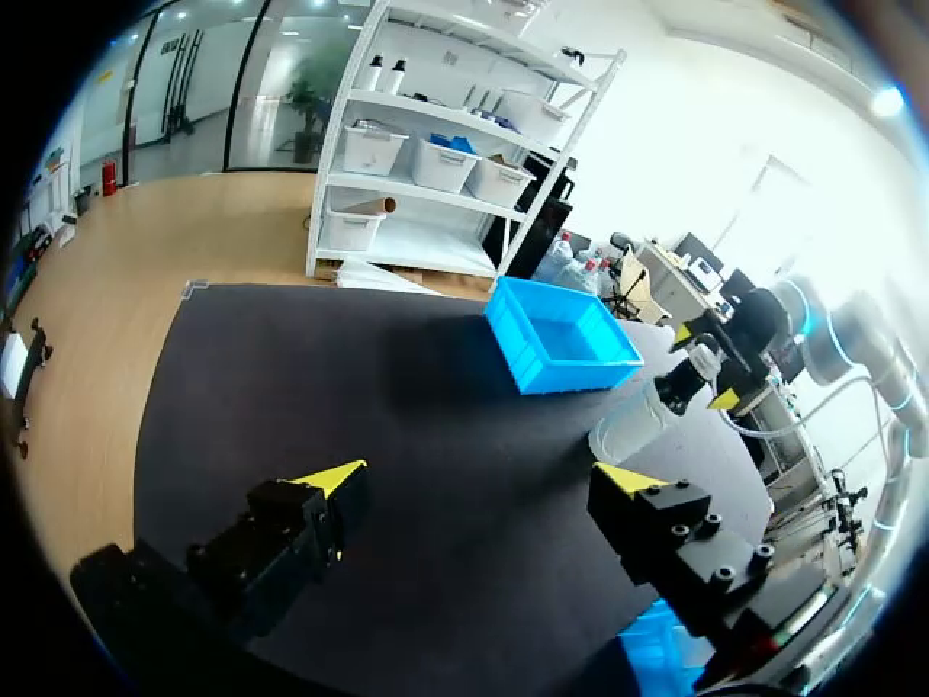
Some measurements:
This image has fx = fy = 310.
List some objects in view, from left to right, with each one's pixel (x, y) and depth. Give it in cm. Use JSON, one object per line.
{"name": "white storage bin", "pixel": [340, 231], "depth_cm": 125.6}
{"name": "white storage bin", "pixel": [367, 150], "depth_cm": 101.8}
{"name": "brown cardboard tube", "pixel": [385, 205], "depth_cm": 129.5}
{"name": "white metal shelf", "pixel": [397, 183], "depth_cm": 114.2}
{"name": "white metal shelf", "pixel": [405, 243], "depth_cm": 155.7}
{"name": "white storage bin", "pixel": [434, 166], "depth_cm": 115.8}
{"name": "white metal shelf", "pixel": [462, 118], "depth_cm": 98.5}
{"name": "white storage bin", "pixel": [494, 182], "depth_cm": 131.9}
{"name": "white storage bin", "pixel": [537, 119], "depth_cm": 111.1}
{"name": "blue plastic bin", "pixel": [550, 337], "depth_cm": 52.2}
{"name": "white bottle", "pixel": [559, 254], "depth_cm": 186.1}
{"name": "white bottle", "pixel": [662, 401], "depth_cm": 29.9}

